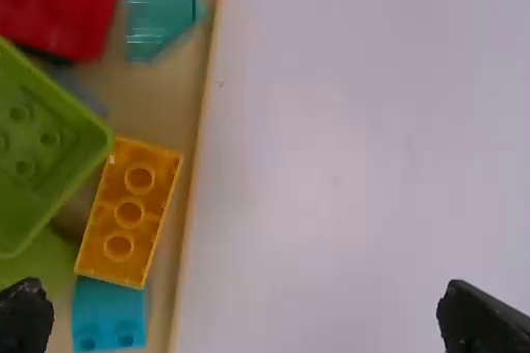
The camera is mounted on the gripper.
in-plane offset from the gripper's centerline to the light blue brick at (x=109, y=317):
5.9 centimetres to the left, then 7.3 centimetres down
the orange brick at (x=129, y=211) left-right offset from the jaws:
5.1 centimetres to the left
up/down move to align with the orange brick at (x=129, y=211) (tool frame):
3.1 centimetres down
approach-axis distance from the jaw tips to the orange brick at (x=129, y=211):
8.3 centimetres
